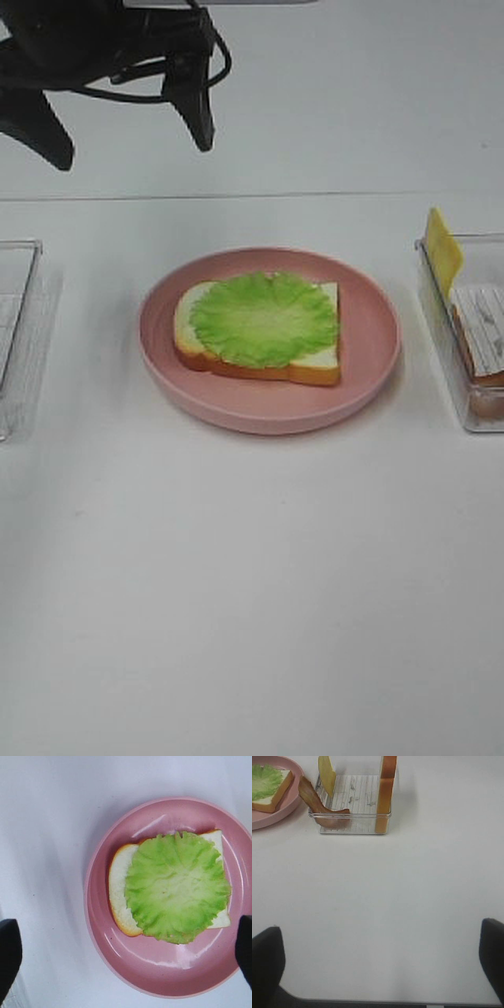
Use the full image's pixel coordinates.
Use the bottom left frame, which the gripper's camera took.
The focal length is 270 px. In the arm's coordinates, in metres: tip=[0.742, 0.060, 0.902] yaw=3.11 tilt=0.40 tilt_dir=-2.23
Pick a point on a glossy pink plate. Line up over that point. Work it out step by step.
Glossy pink plate: pixel (173, 982)
Spot straight below the gripper: (89, 891)
Error right in the image ≈ 0.092 m
Error up in the image ≈ -0.102 m
Image right, in the arm's axes = (cos(yaw), sin(yaw)) = (cos(3.11), sin(3.11)) = (-1.000, 0.032)
Image up, in the arm's axes = (-sin(yaw), cos(yaw)) = (-0.032, -1.000)
Move = error right × image right + error up × image up = 0.092 × (-1.000, 0.032) + (-0.102) × (-0.032, -1.000) = (-0.089, 0.105) m
Goal = tip + move = (0.742, 0.060) + (-0.089, 0.105) = (0.653, 0.165) m
Length of the move = √((-0.089)² + 0.105²) = 0.138 m
Already lined up (within 0.02 m)? 0.138 ≥ 0.02, so no
